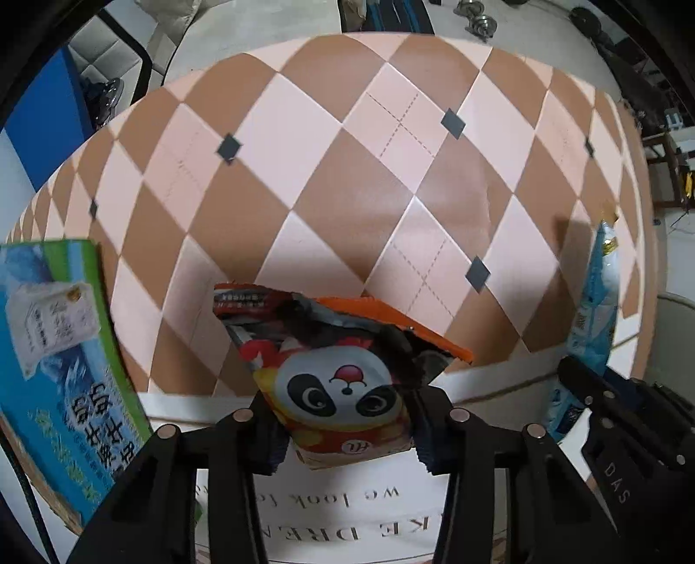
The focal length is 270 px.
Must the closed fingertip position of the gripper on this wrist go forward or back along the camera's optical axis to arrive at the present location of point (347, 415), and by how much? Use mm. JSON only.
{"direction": "back", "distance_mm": 55}

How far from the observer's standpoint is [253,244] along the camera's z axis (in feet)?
0.392

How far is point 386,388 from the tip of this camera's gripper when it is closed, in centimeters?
5.9

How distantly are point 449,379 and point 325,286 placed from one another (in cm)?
8.3

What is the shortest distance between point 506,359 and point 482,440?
3.45 inches

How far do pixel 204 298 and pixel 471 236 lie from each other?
0.139 metres

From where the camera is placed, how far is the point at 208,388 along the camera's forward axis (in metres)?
0.133

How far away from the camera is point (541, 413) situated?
13.9 centimetres

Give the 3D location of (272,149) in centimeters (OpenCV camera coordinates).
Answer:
(-3.7, -7.0, 11.1)

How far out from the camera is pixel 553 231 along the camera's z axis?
0.387 feet

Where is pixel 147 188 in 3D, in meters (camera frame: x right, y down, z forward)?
(-0.117, -0.061, 0.112)

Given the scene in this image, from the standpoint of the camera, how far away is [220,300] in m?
0.063

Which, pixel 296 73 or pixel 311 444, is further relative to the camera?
pixel 296 73

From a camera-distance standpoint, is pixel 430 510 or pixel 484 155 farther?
pixel 430 510

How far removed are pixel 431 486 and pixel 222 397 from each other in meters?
0.154

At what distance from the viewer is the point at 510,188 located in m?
0.115

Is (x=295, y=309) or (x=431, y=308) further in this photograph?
(x=431, y=308)

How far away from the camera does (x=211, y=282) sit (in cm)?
12.3

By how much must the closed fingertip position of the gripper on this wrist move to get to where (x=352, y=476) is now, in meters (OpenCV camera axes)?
(0.002, 0.084, 0.014)

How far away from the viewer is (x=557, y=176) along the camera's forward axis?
0.367ft

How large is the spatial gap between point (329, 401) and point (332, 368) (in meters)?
0.012

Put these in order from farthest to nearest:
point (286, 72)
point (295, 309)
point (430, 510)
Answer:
point (430, 510) → point (286, 72) → point (295, 309)

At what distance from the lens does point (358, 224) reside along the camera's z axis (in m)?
0.118

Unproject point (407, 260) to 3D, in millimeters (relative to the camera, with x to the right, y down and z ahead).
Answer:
(27, -16, 121)

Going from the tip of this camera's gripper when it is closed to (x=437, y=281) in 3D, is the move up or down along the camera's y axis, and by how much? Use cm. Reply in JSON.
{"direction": "up", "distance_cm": 4.1}

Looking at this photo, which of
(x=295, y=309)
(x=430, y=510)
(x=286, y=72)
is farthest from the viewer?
(x=430, y=510)

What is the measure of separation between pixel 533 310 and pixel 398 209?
9.6 cm
